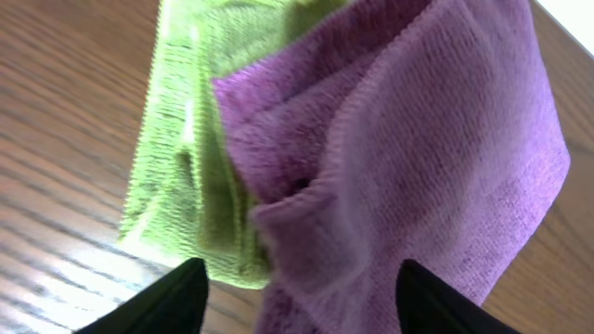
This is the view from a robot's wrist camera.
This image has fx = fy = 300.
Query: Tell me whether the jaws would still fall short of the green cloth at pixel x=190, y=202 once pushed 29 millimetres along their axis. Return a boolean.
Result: True
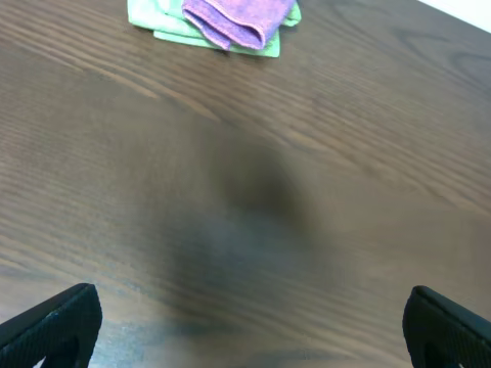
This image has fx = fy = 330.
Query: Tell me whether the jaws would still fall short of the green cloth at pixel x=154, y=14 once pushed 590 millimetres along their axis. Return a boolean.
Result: False
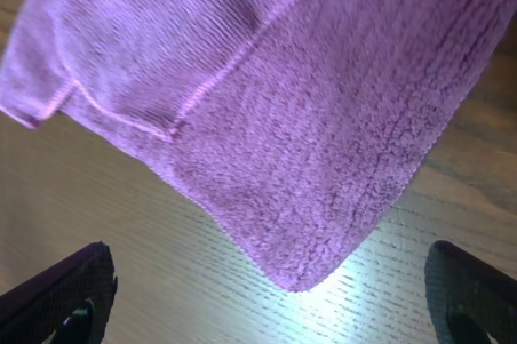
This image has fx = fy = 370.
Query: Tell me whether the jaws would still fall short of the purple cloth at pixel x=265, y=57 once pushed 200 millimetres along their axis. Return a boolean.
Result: False
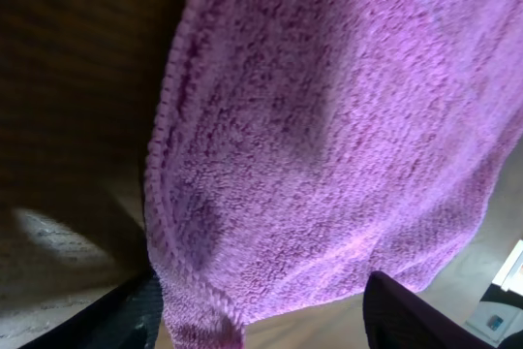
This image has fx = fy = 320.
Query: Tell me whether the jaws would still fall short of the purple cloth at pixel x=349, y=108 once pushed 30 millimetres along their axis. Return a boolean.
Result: True
